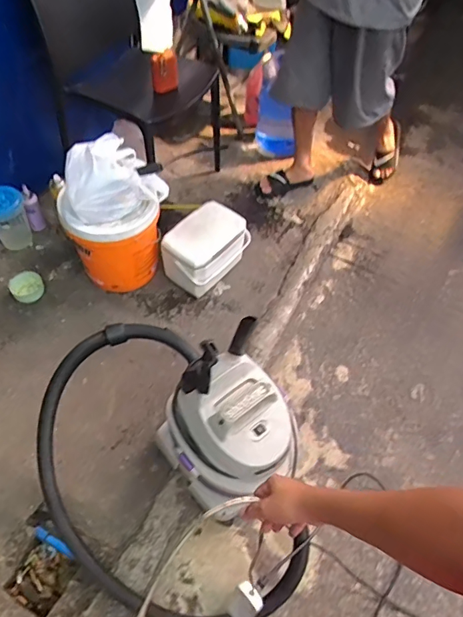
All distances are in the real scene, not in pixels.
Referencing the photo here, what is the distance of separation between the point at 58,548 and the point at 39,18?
1.481m

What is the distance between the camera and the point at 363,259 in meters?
1.806

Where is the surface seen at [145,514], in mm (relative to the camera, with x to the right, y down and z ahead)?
(-229, 545, 1231)

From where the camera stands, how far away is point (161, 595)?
44.03 inches

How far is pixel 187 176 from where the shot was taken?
75.32 inches

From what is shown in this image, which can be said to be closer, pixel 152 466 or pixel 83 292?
pixel 152 466

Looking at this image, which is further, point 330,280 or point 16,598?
point 330,280

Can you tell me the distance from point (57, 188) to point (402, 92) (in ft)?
6.500

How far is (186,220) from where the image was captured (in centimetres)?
155.0

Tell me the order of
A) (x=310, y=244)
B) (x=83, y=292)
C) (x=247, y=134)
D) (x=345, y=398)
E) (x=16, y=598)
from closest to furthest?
(x=16, y=598) < (x=345, y=398) < (x=83, y=292) < (x=310, y=244) < (x=247, y=134)

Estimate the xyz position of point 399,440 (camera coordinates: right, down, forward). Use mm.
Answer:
(509, 398, 1404)

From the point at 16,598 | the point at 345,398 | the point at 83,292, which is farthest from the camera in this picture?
the point at 83,292

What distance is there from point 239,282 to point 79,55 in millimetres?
911

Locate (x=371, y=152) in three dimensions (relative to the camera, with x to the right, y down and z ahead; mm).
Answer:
(631, -700, 2090)

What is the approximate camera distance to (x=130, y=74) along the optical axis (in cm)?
170.7

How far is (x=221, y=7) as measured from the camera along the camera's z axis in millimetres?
1783

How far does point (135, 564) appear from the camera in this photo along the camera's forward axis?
1140mm

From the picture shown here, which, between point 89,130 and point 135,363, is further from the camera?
point 89,130

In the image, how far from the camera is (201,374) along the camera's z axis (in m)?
0.915

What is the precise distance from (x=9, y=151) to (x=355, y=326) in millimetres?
1337

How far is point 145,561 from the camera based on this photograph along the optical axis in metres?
1.150

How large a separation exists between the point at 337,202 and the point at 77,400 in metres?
1.253

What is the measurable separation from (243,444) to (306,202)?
1.246 meters
